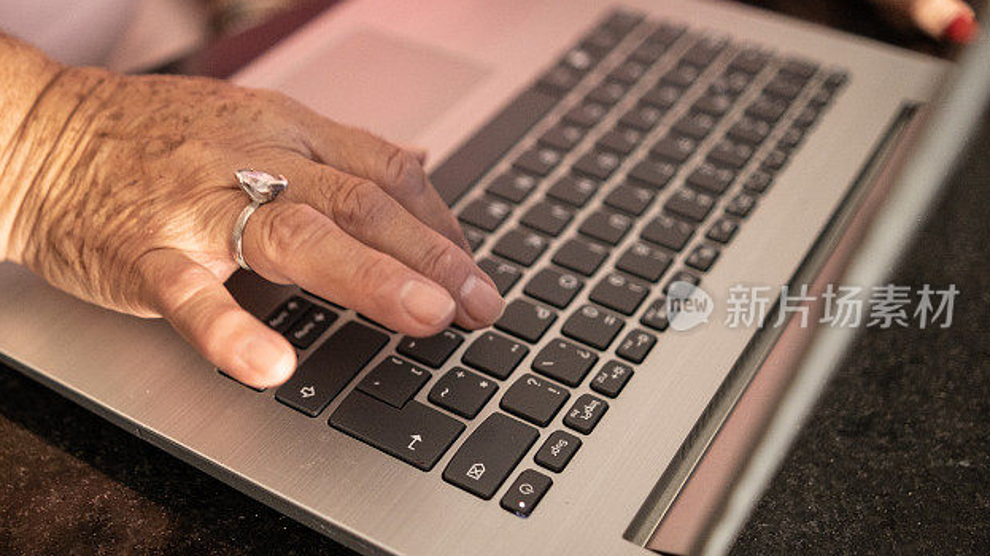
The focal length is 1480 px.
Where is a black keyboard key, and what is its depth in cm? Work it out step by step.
Location: (398, 428)
Opposite edges: (334, 412), (452, 444)
Apparent size = √((452 − 334)² + (444 − 412)²) = 122 px
Actual size ≈ 3.3 cm
Depth = focal length × actual size / apparent size = 1480 × 3.3 / 122 = 40.0 cm
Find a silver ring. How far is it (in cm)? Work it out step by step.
Location: (258, 197)
Opposite edges: (237, 266), (264, 173)
Apparent size = √((264 − 237)² + (266 − 173)²) = 97 px
Actual size ≈ 2.8 cm
Depth = focal length × actual size / apparent size = 1480 × 2.8 / 97 = 42.7 cm
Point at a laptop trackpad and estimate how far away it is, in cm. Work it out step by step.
Location: (383, 83)
Opposite edges: (280, 81), (483, 78)
Apparent size = √((483 − 280)² + (81 − 78)²) = 203 px
Actual size ≈ 7.5 cm
Depth = focal length × actual size / apparent size = 1480 × 7.5 / 203 = 54.7 cm
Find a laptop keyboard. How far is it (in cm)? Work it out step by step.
Location: (569, 253)
Opposite edges: (383, 448), (760, 48)
Apparent size = √((760 − 383)² + (448 − 48)²) = 550 px
Actual size ≈ 17.3 cm
Depth = focal length × actual size / apparent size = 1480 × 17.3 / 550 = 46.6 cm
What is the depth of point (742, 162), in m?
0.496
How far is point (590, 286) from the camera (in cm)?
44.7
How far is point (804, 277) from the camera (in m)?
0.458
